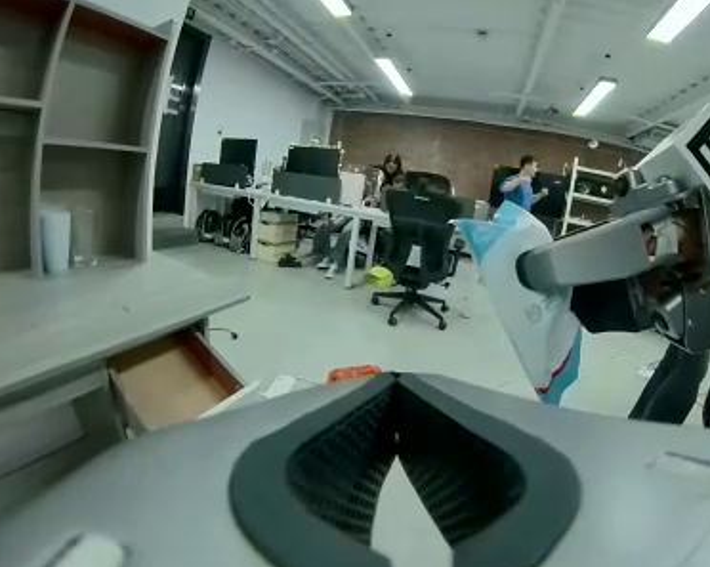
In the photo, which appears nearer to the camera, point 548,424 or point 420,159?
point 548,424

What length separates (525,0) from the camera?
4.781ft

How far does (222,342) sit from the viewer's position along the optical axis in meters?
1.67

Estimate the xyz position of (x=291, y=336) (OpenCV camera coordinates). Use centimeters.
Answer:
(-40.5, 34.2, 185.0)

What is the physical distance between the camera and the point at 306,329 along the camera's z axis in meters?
1.97

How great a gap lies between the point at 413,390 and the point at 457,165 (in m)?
5.01

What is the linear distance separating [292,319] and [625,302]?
6.644 feet

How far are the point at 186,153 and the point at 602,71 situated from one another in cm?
523.3

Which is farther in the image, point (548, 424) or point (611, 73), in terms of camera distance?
point (611, 73)

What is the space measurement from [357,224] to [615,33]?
3136 millimetres

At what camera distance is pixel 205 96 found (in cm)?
311.5

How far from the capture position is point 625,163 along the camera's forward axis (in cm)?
316.3

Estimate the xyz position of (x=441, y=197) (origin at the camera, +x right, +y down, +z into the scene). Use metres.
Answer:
(0.565, -0.558, 1.765)

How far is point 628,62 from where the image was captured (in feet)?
5.41

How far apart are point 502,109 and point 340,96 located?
9.718ft

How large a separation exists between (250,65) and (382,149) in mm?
2606

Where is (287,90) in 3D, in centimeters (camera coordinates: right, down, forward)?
(-123.8, -319.2, 418.5)

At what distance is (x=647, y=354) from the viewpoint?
5.727 ft

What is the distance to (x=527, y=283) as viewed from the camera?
159mm

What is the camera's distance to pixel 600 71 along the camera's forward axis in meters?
2.04

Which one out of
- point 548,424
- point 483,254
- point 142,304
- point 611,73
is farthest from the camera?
point 611,73

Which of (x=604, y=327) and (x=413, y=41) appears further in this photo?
(x=413, y=41)

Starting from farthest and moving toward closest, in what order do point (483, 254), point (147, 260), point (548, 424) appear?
1. point (147, 260)
2. point (483, 254)
3. point (548, 424)
